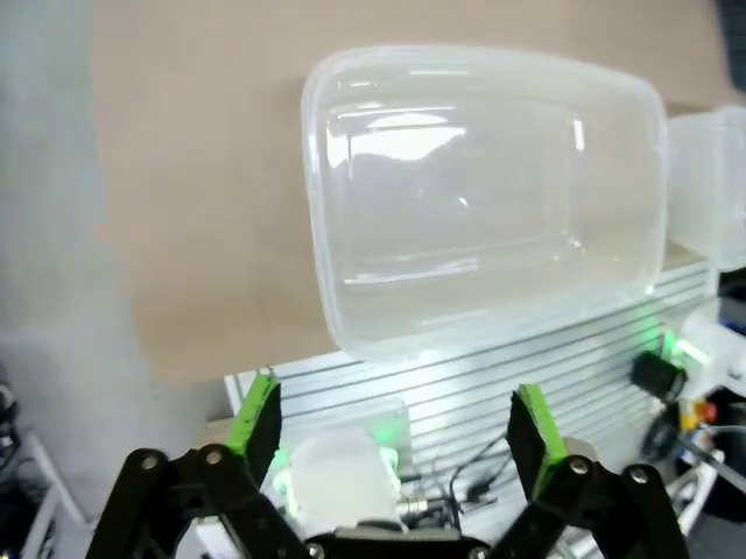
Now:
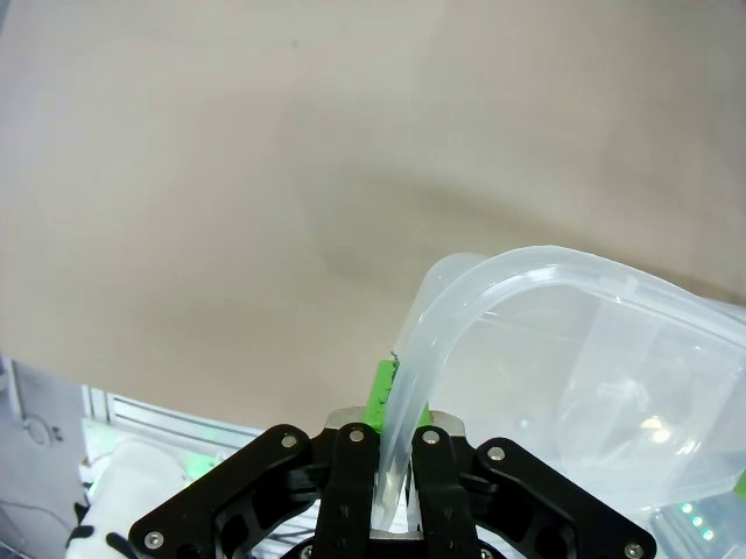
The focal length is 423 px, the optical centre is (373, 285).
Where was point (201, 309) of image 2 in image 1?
[437, 211]
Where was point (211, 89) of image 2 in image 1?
[399, 17]
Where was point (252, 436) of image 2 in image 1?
[429, 366]
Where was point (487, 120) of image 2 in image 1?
[579, 20]
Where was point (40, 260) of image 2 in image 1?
[231, 231]
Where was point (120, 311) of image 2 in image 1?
[353, 246]
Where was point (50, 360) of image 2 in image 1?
[259, 350]
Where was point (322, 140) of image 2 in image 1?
[495, 47]
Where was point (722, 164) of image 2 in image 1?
[693, 25]
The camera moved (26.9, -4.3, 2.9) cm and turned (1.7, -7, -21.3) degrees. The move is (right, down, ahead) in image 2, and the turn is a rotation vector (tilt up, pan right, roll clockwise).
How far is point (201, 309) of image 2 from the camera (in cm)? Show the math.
Match in image 1: (437, 211)
Lens distortion: too large to triangulate
Depth by eye ≈ 34.1 cm
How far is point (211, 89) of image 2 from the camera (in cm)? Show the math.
Match in image 1: (399, 17)
Lens distortion: too large to triangulate
Depth by eye ≈ 28.7 cm
